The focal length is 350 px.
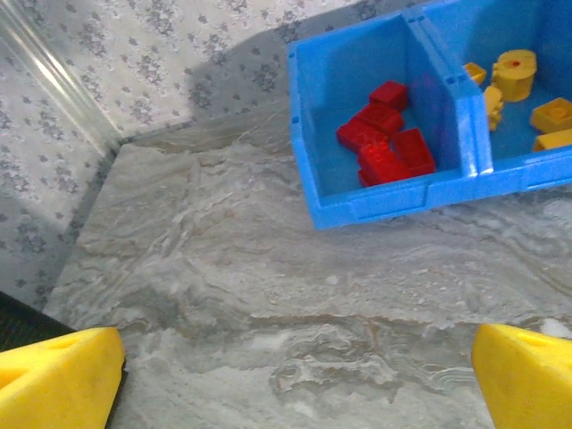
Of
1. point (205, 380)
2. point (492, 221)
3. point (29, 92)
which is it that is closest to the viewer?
point (205, 380)

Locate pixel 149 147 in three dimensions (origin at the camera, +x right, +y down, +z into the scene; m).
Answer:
(-0.242, -0.115, 0.600)

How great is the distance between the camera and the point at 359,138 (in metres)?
0.425

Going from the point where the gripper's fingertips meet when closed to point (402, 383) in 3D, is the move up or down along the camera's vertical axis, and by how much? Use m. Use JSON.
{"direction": "down", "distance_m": 0.095}

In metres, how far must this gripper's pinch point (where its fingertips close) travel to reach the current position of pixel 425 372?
0.221

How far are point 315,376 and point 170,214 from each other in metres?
0.292

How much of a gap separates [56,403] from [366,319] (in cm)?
26.9

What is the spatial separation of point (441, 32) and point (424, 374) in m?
0.391

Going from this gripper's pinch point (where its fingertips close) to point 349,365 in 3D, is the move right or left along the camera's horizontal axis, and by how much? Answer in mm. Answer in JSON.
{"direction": "right", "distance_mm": 48}

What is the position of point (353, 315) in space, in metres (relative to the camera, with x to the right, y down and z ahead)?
(0.056, 0.090, 0.314)

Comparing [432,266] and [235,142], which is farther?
[235,142]

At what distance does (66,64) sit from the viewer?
55.3 centimetres

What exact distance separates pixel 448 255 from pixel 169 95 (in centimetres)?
50.5

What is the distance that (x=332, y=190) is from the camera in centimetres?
40.8

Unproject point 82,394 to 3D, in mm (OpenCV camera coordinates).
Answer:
(-47, 40, 78)

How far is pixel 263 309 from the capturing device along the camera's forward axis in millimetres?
342

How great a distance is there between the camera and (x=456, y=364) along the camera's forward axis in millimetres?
266

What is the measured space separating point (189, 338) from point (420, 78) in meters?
0.368

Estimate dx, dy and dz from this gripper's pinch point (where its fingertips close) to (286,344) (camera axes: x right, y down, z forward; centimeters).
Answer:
(-0.5, 8.1, 22.1)

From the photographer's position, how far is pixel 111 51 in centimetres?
54.1

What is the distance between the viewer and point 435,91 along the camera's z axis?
338 mm

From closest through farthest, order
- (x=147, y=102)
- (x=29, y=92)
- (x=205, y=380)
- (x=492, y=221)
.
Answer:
(x=205, y=380), (x=492, y=221), (x=29, y=92), (x=147, y=102)

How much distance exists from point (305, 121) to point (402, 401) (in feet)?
0.892

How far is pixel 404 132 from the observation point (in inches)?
15.94

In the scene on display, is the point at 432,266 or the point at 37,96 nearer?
the point at 432,266

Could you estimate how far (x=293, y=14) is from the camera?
0.502m

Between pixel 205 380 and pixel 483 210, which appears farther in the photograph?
pixel 483 210
